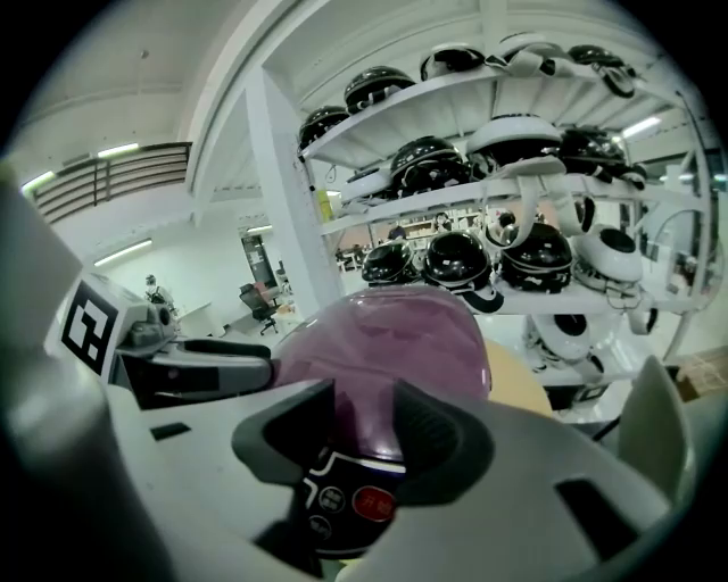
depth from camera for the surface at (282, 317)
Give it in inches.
Depth: 66.9 in.
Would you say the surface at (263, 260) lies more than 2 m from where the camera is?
Yes
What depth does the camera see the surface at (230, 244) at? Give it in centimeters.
It's about 328.5 cm away.
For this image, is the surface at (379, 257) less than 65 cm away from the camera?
No
